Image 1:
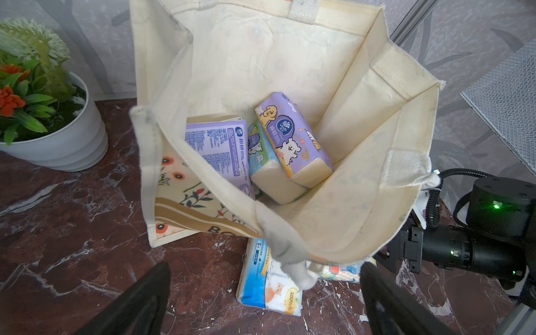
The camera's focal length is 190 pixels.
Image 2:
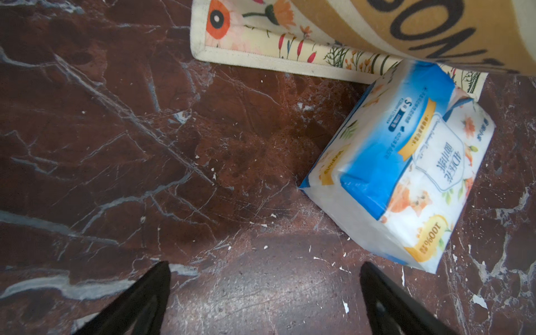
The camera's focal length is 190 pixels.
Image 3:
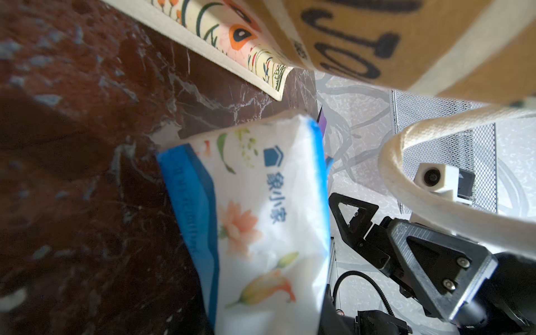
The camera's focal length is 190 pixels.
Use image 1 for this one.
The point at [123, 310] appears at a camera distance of 7 centimetres.
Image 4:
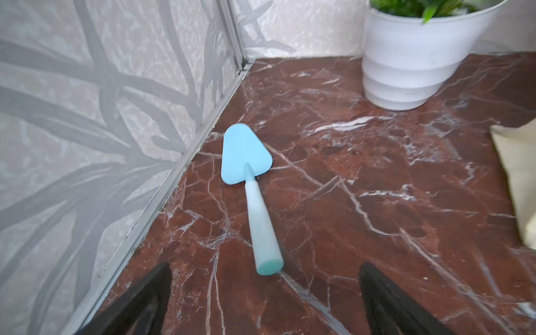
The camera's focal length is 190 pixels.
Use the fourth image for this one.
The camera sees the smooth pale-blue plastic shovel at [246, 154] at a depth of 27 centimetres.
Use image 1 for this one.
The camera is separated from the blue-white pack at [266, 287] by 27 centimetres.
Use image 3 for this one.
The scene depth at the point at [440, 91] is 6 centimetres.
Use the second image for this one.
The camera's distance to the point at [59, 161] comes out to 13 centimetres.
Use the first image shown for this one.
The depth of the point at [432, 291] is 41 centimetres.
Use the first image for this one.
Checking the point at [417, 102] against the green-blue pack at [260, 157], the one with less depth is the point at [417, 102].
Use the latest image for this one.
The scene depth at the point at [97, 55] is 24 centimetres.
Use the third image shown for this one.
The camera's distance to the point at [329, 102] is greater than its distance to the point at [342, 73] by 56 centimetres.
